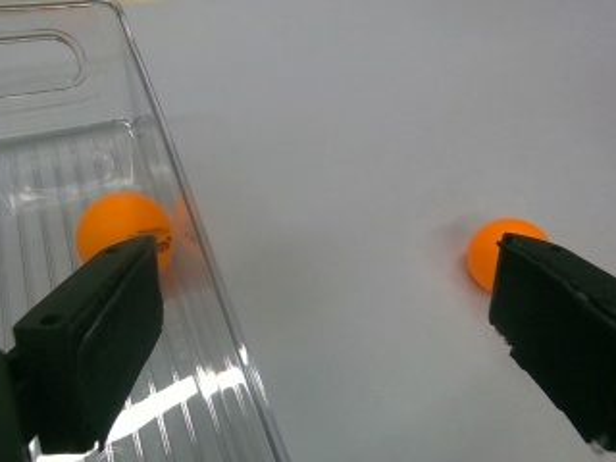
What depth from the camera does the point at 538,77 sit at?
351mm

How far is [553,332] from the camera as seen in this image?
0.068 metres

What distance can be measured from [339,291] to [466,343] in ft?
0.223

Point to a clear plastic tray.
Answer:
[22, 66]

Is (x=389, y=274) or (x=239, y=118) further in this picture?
(x=239, y=118)

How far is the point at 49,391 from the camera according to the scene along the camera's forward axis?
0.198ft

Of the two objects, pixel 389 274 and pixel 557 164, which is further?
pixel 557 164

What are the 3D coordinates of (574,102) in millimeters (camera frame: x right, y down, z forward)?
(211, -102, 342)

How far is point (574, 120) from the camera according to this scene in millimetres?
330

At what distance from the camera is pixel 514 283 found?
0.077 meters

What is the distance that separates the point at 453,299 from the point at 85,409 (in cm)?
19.5

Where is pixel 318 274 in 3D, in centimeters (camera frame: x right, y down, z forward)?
(0.5, 2.2, 21.5)

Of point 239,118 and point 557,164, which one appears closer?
point 239,118

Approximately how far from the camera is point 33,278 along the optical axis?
18.4 centimetres

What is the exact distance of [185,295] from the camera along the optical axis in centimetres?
19.5

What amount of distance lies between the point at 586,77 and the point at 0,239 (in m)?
0.440

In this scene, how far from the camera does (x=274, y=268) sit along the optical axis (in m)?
0.211

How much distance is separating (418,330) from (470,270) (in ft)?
0.145
